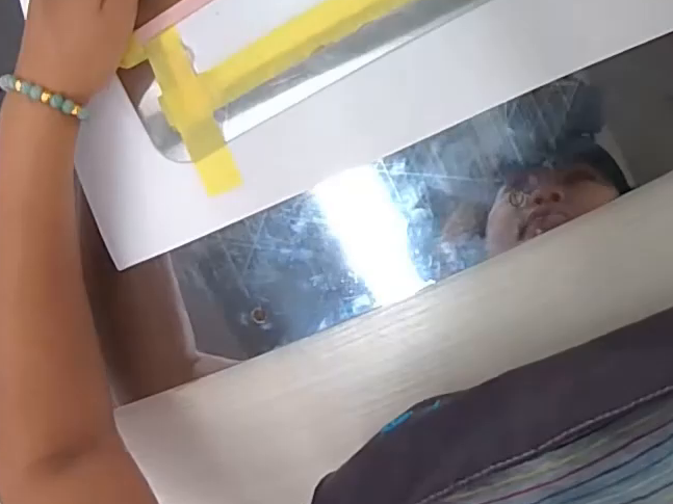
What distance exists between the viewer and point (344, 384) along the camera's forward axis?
37.7cm

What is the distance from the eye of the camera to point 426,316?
35.6 cm

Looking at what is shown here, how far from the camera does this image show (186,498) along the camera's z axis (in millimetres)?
429

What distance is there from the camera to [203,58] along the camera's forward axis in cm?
34.5

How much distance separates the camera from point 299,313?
364 millimetres

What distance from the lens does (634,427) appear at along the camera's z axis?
227 mm

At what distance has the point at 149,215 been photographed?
378mm

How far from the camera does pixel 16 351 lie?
12.88 inches

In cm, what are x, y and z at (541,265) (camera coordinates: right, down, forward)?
(11.1, 0.9, 33.6)

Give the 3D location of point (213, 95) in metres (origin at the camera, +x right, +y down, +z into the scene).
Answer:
(-0.070, -0.085, 0.346)

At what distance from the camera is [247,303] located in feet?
1.22
